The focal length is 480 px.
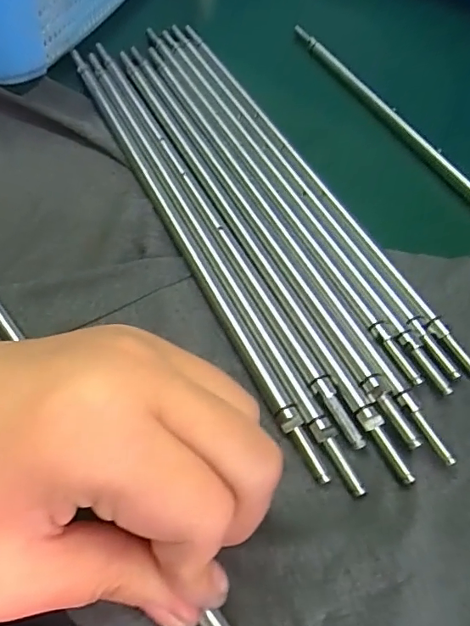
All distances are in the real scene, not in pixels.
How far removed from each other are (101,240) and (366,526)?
0.156 meters

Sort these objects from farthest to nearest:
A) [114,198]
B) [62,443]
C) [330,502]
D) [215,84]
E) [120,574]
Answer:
[215,84], [114,198], [330,502], [120,574], [62,443]

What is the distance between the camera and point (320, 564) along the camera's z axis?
5.50 inches

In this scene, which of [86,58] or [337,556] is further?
[86,58]

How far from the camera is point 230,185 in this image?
0.224 metres

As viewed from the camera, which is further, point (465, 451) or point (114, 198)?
point (114, 198)

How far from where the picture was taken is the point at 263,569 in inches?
5.57

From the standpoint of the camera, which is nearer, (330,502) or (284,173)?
(330,502)

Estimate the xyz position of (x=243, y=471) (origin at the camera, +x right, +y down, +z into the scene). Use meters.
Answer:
(0.002, 0.039, 0.118)

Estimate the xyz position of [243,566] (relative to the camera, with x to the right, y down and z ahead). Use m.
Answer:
(0.003, 0.075, 0.143)

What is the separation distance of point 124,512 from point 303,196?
6.46 inches

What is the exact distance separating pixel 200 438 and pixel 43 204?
0.544 ft

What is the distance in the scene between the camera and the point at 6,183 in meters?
0.240

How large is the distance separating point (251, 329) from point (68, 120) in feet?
0.519

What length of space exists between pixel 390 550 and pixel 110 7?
14.40 inches

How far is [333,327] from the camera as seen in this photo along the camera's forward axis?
18.4cm

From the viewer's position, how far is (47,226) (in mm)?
223

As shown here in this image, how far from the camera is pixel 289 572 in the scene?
14.0 centimetres

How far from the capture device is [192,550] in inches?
4.47

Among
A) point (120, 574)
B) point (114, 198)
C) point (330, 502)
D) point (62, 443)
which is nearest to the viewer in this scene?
point (62, 443)

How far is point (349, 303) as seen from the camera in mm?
191

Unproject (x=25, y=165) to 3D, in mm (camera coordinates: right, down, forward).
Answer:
(-108, -76, 248)

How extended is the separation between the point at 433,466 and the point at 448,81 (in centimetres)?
37.2
